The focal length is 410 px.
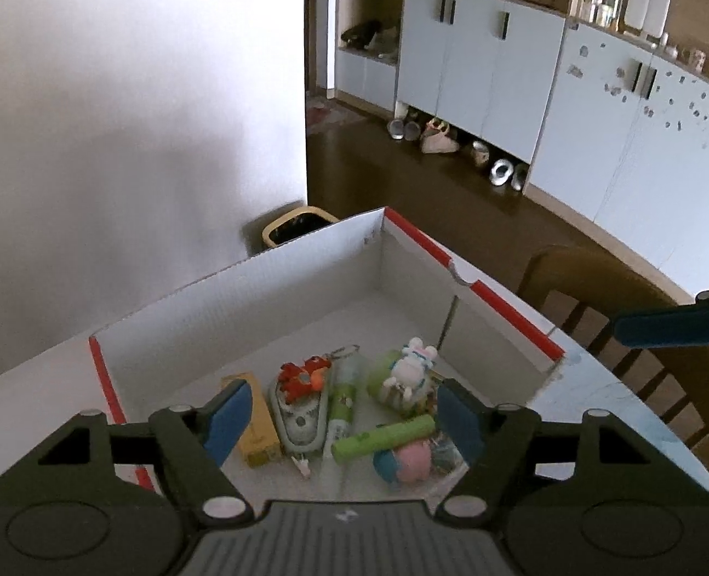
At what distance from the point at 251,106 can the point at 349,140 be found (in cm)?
137.0

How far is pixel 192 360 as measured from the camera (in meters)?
0.324

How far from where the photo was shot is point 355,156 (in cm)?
214.3

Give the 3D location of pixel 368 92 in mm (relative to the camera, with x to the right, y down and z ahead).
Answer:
(96, -1272, 2466)

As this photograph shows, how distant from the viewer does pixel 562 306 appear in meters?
1.216

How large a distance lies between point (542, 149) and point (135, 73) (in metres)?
1.709

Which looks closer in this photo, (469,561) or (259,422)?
(469,561)

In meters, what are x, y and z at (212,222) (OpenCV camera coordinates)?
(-0.415, -0.192, 1.138)

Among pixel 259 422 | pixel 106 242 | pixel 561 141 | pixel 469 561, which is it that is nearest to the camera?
pixel 469 561

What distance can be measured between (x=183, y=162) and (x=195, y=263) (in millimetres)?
341

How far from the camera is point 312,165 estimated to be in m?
2.065

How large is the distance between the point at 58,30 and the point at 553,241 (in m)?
1.923

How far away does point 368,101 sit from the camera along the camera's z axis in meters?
2.507

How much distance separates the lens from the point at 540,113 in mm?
1627

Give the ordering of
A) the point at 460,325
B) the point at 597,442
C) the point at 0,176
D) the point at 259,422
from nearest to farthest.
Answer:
the point at 597,442, the point at 259,422, the point at 460,325, the point at 0,176

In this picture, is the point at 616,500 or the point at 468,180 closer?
the point at 616,500

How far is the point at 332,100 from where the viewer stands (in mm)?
2685

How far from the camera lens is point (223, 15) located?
775 mm

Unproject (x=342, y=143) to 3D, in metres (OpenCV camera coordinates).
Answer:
(-0.068, -0.821, 2.240)

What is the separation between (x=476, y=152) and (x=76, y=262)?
1.897 meters

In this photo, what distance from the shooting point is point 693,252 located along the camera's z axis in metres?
1.299

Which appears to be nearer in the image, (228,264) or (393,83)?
(228,264)

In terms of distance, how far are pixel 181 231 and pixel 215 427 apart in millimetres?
1088
